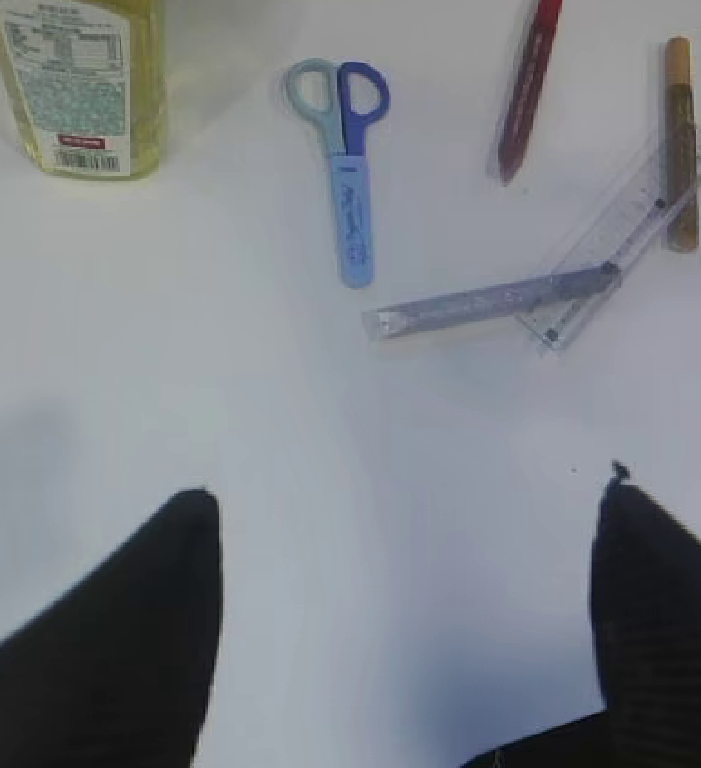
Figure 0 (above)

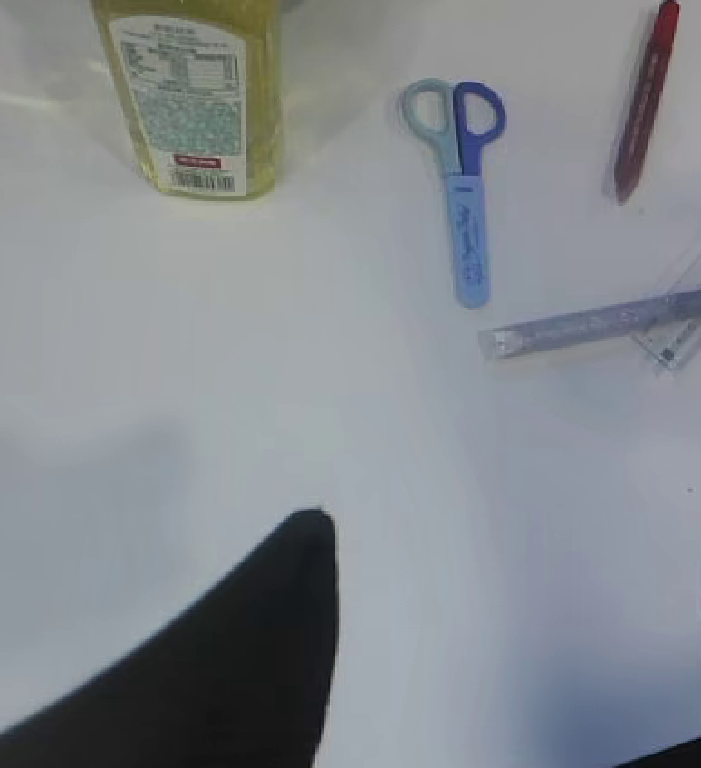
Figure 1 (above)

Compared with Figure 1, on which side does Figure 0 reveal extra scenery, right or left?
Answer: right
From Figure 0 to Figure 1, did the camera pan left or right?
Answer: left
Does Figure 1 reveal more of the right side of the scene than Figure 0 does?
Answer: no
